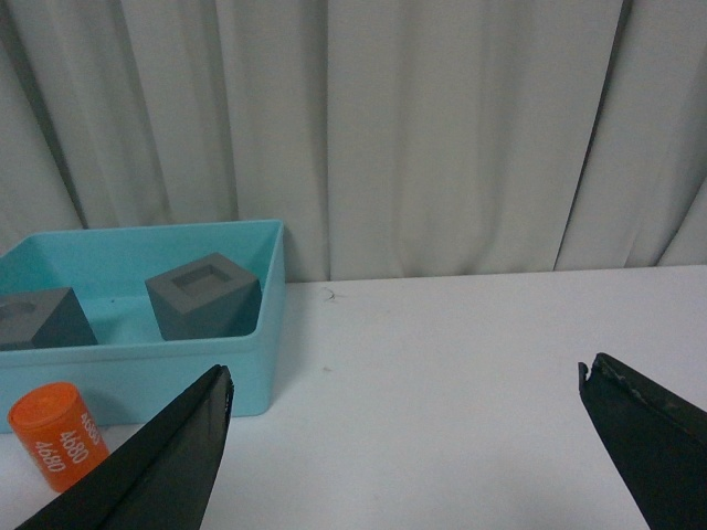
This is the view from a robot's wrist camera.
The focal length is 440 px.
> Using column numbers that increase to the right, is the column of the square-recess cube at 204,298 the bigger number compared with the orange cylinder at 50,419?
Yes
> Is the gripper's horizontal pixel coordinate smaller or larger than the square-recess cube at 204,298's, when x is measured from the left edge of the camera image?
Larger
